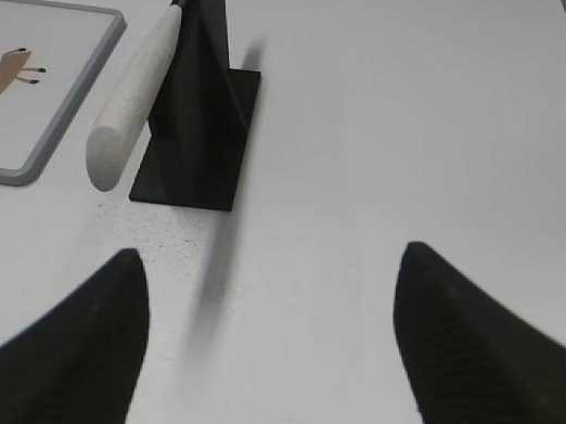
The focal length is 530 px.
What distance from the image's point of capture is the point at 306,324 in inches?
13.88

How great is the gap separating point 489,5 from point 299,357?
43.6 cm

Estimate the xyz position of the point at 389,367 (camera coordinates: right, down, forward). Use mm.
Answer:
(66, 95, 339)

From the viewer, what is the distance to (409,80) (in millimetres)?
490

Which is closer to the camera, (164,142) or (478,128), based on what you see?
(164,142)

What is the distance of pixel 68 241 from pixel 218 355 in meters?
0.138

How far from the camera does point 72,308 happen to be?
9.0 centimetres

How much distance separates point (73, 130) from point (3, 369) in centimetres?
40.5

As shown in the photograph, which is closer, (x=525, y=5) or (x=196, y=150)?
(x=196, y=150)

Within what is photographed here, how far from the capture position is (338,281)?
37.1cm

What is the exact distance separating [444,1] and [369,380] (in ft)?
1.374

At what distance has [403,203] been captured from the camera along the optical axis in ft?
1.344

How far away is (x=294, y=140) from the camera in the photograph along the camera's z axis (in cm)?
44.3

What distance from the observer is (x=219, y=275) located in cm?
37.0

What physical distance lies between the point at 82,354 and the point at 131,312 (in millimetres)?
23

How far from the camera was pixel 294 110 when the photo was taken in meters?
0.464

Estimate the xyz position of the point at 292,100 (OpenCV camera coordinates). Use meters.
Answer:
(0.008, -0.100, 0.471)

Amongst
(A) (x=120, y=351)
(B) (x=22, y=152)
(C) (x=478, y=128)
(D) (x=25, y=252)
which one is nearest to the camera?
(A) (x=120, y=351)

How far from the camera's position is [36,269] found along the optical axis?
0.369m

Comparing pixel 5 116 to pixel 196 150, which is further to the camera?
pixel 5 116

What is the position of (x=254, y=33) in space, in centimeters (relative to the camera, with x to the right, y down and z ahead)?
(-2.9, -18.0, 52.5)

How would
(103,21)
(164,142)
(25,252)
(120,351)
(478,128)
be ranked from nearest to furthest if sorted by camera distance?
(120,351) < (164,142) < (25,252) < (478,128) < (103,21)
